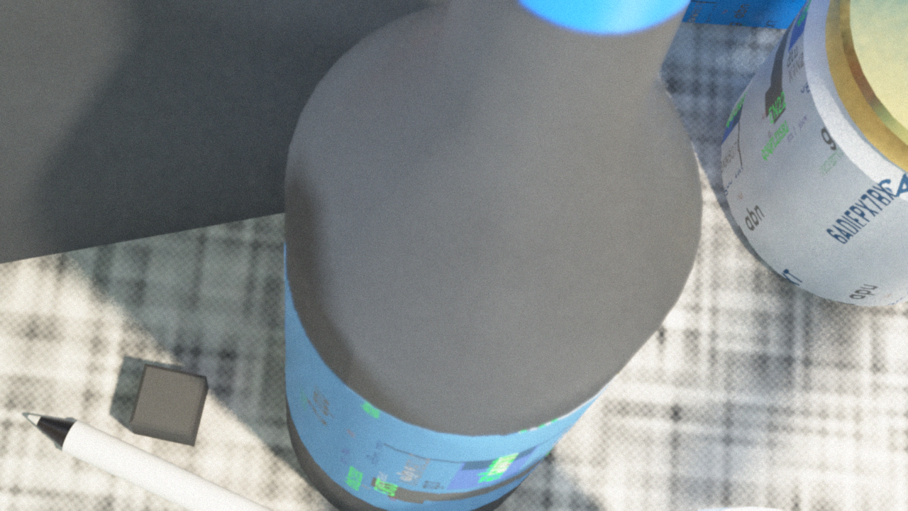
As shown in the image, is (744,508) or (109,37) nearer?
(744,508)

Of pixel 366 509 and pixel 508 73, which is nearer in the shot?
pixel 508 73

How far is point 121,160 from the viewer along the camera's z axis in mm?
405

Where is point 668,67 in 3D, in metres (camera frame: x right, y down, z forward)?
(0.068, -0.060, 0.501)

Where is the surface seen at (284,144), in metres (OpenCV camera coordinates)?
(-0.045, -0.030, 0.420)

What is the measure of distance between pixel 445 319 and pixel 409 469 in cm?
9.9

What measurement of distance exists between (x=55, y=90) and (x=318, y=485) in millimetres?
142

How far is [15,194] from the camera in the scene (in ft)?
1.348

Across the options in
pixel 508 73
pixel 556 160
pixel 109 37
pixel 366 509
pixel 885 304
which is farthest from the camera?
pixel 885 304

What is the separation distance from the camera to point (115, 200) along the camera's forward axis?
43.2 centimetres

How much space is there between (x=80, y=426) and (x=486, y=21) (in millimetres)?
275

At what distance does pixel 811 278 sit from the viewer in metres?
0.467

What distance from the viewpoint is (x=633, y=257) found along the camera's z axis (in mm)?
257

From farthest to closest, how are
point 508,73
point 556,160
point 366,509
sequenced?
point 366,509
point 556,160
point 508,73

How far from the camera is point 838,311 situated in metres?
0.482

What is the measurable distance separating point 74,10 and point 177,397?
145mm

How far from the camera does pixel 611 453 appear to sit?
18.18 inches

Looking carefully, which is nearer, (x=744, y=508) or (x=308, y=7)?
(x=744, y=508)

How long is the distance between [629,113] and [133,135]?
20.2 centimetres

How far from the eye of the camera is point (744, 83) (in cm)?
50.2

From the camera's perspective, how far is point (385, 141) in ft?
0.808

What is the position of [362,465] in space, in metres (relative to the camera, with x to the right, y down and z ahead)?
(-0.021, 0.049, 0.367)

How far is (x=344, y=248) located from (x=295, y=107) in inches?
5.56
